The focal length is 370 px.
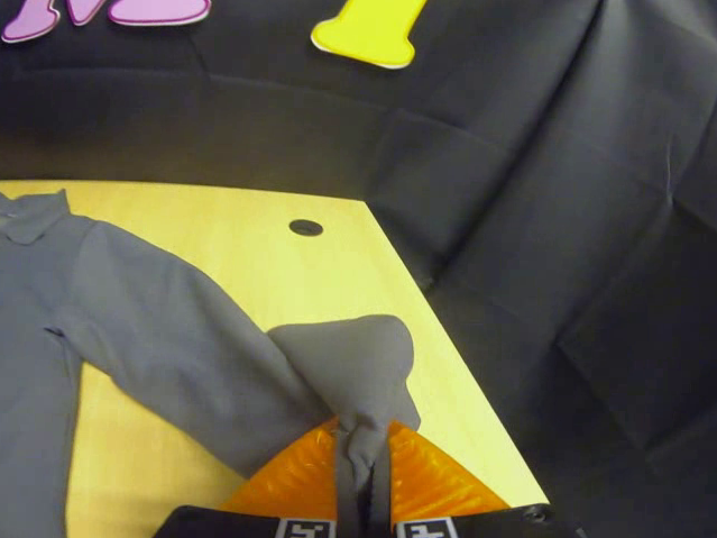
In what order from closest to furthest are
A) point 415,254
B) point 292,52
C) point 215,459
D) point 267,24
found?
point 215,459 → point 267,24 → point 292,52 → point 415,254

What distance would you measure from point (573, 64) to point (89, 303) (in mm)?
831

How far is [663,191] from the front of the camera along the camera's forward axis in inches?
16.10

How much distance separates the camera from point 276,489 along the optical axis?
0.09 meters

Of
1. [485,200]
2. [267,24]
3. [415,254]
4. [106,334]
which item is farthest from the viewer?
[415,254]

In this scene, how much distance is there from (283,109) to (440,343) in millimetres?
450

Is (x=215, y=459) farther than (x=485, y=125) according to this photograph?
No

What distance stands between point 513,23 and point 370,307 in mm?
574

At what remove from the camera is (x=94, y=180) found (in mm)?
518

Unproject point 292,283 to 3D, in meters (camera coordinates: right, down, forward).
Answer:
(-0.080, 0.020, 0.429)

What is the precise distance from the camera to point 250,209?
570 mm

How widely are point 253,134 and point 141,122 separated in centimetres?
19.1

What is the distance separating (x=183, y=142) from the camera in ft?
1.68

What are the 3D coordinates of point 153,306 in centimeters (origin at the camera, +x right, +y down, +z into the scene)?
(-20.2, 4.1, 31.2)

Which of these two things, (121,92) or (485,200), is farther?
(485,200)

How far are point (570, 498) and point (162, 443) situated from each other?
2.219 ft

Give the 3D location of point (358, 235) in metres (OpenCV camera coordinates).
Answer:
(0.000, -0.062, 0.582)

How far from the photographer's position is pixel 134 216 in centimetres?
46.8

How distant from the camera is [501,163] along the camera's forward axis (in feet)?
2.02

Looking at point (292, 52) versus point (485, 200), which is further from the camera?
point (485, 200)

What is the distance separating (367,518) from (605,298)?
1.931 ft

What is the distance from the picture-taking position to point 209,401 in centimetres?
23.1

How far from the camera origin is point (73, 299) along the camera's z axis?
0.910ft
